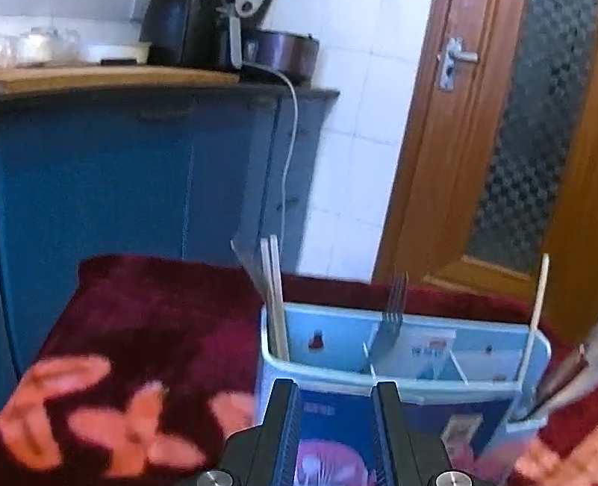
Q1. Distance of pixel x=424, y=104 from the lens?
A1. 143.6 centimeters

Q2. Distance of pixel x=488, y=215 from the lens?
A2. 146.1 centimeters

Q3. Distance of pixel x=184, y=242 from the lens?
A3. 100.3 centimeters

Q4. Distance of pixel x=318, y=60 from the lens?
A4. 155.0 centimeters

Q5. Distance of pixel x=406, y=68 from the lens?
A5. 144.5 centimeters

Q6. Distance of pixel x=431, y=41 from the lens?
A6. 136.6 centimeters

